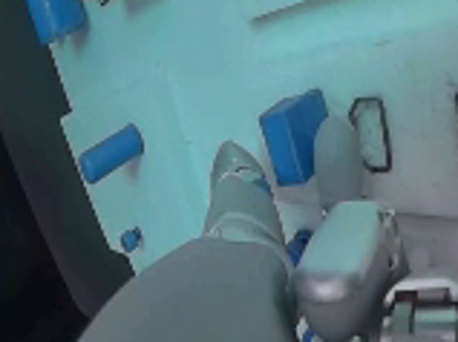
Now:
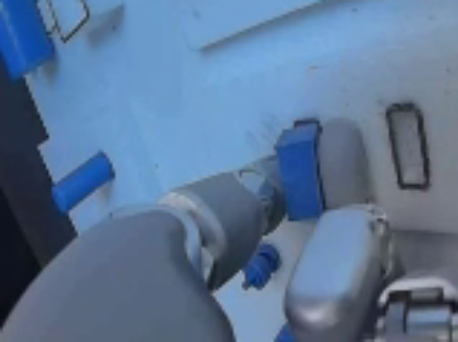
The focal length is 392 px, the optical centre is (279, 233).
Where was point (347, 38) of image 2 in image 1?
[417, 17]
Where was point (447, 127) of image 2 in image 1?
out of view
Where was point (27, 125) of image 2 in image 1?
[49, 96]
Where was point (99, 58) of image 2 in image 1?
[137, 27]
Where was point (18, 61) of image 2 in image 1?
[48, 25]
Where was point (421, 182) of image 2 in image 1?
out of view
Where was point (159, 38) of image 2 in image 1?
[208, 7]
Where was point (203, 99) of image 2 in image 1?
[251, 72]
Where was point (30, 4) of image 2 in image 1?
out of view
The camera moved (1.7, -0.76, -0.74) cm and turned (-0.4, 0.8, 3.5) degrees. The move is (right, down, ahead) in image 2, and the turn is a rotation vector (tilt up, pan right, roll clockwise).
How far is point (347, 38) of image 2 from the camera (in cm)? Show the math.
Match in image 1: (417, 17)
Lens distortion: too large to triangulate
Depth ≈ 12.1 cm
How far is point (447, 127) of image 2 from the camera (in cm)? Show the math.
Match in image 1: out of view, so can't triangulate
Depth ≈ 10.9 cm
